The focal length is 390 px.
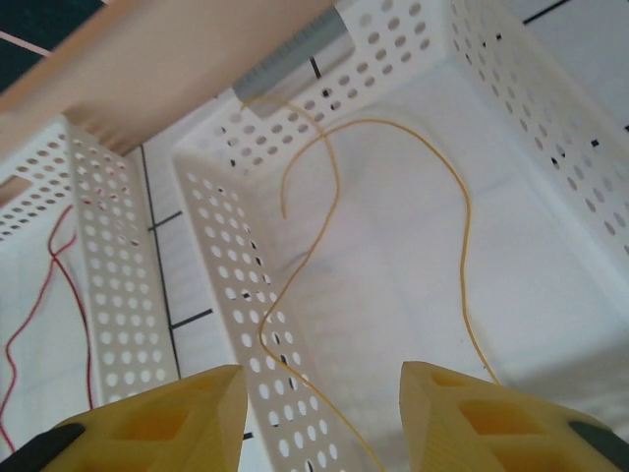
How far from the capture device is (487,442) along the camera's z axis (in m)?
0.058

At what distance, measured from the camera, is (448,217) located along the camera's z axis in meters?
0.254

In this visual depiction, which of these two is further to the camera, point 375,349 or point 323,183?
point 323,183

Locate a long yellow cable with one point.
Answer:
(465, 247)

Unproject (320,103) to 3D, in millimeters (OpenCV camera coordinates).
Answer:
(5, -95, 271)

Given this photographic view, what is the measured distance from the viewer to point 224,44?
0.341 meters

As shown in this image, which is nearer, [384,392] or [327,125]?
[384,392]

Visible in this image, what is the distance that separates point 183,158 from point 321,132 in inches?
4.06

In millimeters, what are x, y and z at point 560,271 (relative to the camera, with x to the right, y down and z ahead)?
(141, 18, 221)

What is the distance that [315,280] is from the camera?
28.4 centimetres

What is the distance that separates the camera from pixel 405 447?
0.235 meters

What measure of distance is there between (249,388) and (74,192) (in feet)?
0.720

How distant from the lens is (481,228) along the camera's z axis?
0.802ft

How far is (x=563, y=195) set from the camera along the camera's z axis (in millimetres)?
226

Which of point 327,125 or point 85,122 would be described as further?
point 85,122

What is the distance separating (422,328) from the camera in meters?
0.246

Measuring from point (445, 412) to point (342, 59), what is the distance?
23.0 centimetres

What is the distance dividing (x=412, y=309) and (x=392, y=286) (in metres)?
0.020

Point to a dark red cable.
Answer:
[39, 295]
